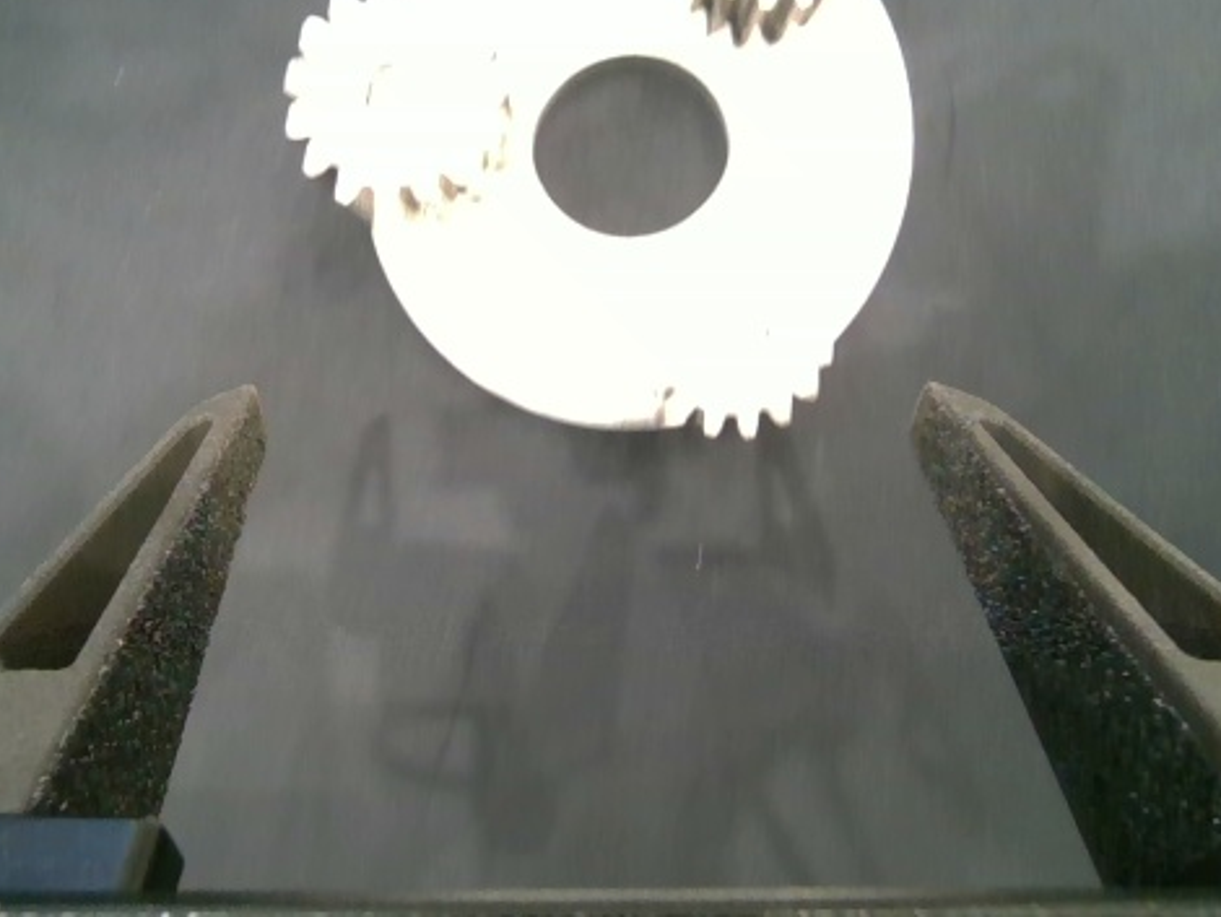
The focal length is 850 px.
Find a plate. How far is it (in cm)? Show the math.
Pixel: (759, 268)
Endpoints: (375, 209), (902, 209)
Span in pixels = 902 - 375 = 527 px
Physical span ~ 12.7 cm
Depth = focal length * physical span / span in pixels = 850 * 12.7 / 527 = 20.5 cm
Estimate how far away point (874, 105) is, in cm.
20.4
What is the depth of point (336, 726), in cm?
23.5
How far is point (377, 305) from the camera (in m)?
0.227
